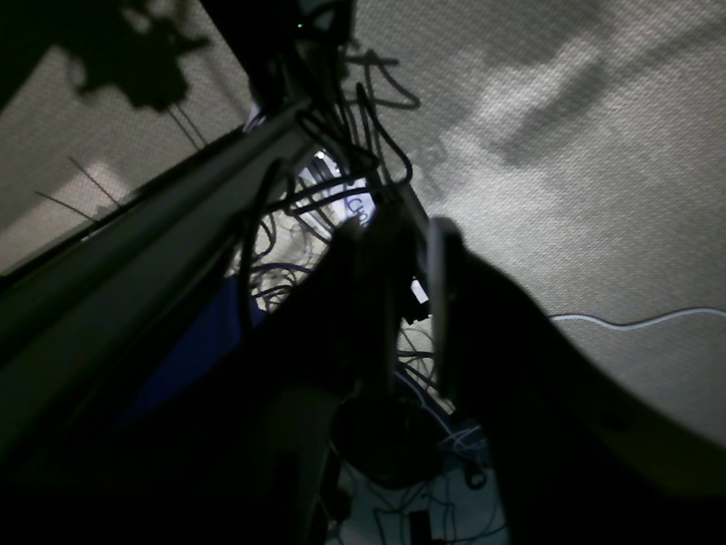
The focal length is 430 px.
i need the depth for point [515, 132]
A: 61.4 centimetres
B: 127.1 centimetres
C: 88.3 centimetres
=> A
From the camera's point of view, is point [600, 234] or point [504, 41] farther away?
A: point [600, 234]
B: point [504, 41]
=> A
camera to point [551, 255] distance pls
A: 69.3 centimetres
B: 37.7 centimetres
C: 11.2 centimetres
D: 20.5 centimetres
=> A
So how far away from us is point [694, 165] in this picture?
A: 147.3 centimetres
B: 93.3 centimetres
C: 59.1 centimetres
D: 37.4 centimetres
=> C
Under 100 centimetres from the camera, point [611, 252]?
A: Yes
B: No
=> A
what's the real distance point [515, 132] to point [551, 255]
A: 12.3 centimetres
B: 7.0 centimetres
C: 37.7 centimetres
D: 21.5 centimetres
=> D
Please determine how far apart point [694, 165] and point [504, 41] are.
A: 8.3 centimetres
B: 68.8 centimetres
C: 34.0 centimetres
D: 16.8 centimetres
=> C
Work out how far point [534, 195] is from the camera's viewpoint.
A: 205.0 centimetres
B: 95.5 centimetres
C: 140.0 centimetres
D: 65.2 centimetres
=> D
